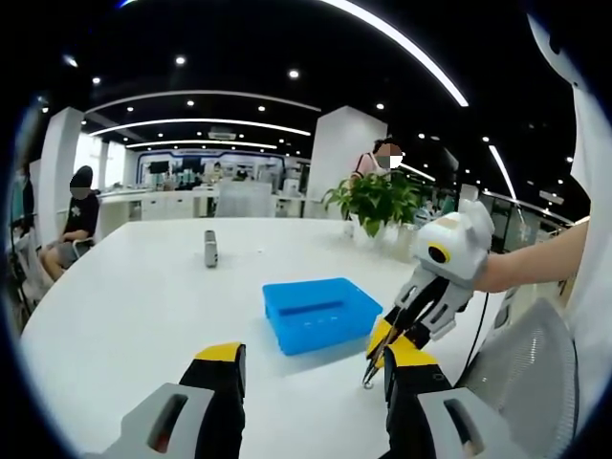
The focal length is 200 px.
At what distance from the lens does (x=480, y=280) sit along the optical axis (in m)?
0.174

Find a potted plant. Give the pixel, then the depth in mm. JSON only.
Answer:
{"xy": [376, 203], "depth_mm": 670}

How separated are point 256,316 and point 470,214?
0.340 metres

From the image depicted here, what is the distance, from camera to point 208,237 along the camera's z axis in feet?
1.564

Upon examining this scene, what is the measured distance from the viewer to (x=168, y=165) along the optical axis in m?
3.580

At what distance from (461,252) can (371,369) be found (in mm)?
162

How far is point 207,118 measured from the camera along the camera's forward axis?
3326 mm

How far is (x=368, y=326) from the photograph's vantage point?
303 millimetres

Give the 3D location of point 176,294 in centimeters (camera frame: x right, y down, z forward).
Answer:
(-28.1, 9.1, 32.6)

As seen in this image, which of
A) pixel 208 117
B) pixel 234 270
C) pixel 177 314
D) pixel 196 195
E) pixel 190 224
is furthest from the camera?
pixel 208 117

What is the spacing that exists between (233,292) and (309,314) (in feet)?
0.528

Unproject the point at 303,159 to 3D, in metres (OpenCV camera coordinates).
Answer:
(-0.332, -2.229, 4.694)

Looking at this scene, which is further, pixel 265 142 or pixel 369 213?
pixel 265 142

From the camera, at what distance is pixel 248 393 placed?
0.584ft

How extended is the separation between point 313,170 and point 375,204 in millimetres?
3157

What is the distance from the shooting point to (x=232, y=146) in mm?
4181

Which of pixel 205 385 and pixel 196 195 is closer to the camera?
pixel 205 385

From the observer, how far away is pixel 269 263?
548 mm
